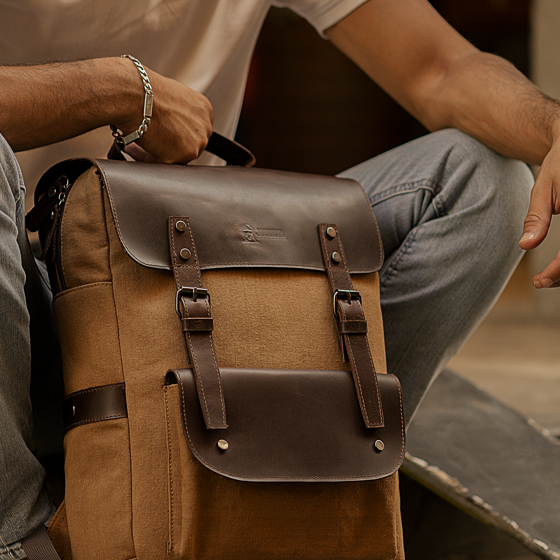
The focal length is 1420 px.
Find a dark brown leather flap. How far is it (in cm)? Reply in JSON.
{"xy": [239, 215], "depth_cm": 137.0}
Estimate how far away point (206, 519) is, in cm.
126.2
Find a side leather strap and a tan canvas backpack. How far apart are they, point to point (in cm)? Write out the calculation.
Side leather strap: at (196, 320), depth ≈ 129.3 cm
Tan canvas backpack: at (221, 385), depth ≈ 128.1 cm
Gap across the image ≈ 6.3 cm
Depth gap = 129.3 − 128.1 = 1.2 cm
Straight-line distance = √(gap across the image² + depth gap²) = √(6.3² + 1.2²) = 6.4 cm
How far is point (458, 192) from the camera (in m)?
1.570
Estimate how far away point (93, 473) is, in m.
1.315
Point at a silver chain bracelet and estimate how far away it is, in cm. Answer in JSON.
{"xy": [145, 109], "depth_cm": 143.4}
